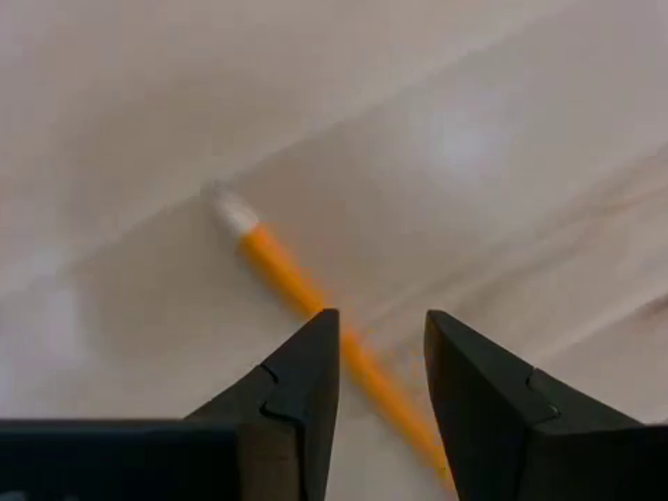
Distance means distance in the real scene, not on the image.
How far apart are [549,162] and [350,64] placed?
6.0 cm

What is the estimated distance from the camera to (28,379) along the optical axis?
4.63 inches

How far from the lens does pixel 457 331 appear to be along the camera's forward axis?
3.60 inches

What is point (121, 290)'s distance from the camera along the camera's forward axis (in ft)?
0.379

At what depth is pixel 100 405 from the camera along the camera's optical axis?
0.122 meters

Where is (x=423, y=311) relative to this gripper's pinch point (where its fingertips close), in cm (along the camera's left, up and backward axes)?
(-1.2, 0.3, -1.8)

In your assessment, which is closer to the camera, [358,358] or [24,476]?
[24,476]

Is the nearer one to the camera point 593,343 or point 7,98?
point 7,98

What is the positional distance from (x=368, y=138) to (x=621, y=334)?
0.101 metres

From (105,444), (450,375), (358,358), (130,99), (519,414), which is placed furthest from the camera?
(358,358)

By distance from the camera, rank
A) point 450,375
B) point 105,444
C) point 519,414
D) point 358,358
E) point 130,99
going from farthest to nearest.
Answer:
1. point 358,358
2. point 130,99
3. point 450,375
4. point 519,414
5. point 105,444

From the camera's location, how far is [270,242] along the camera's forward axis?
116mm

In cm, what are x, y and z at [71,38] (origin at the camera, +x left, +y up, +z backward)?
(5.8, 4.7, -10.2)

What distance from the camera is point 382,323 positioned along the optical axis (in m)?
0.126

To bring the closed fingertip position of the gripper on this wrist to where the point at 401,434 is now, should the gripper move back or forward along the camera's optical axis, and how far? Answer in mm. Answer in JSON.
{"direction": "forward", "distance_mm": 27}

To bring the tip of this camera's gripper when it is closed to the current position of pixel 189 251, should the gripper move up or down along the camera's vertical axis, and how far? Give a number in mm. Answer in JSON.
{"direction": "up", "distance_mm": 20}

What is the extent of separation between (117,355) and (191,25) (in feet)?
0.275

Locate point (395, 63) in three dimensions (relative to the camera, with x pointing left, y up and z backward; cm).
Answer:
(-1.5, 4.6, -11.1)

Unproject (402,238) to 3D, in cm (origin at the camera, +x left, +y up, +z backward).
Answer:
(-1.9, 0.3, -12.2)

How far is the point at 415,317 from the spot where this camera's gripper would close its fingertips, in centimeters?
2.1

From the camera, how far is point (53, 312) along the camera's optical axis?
115mm

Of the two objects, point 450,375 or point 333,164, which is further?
point 333,164

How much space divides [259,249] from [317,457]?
0.190ft

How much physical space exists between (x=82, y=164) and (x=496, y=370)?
101 mm

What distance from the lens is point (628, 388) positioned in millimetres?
143

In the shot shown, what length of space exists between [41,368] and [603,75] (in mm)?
167

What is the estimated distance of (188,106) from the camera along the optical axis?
0.354 ft
